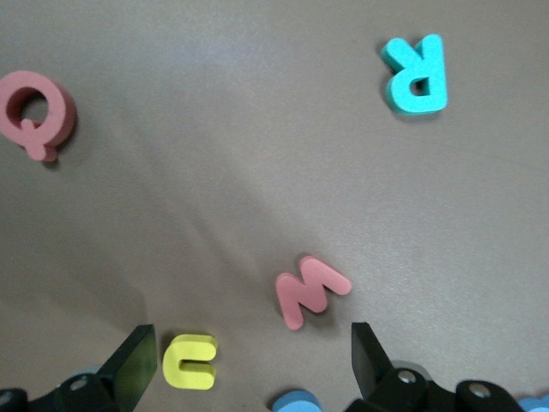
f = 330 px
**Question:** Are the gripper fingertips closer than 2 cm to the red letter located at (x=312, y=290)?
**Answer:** no

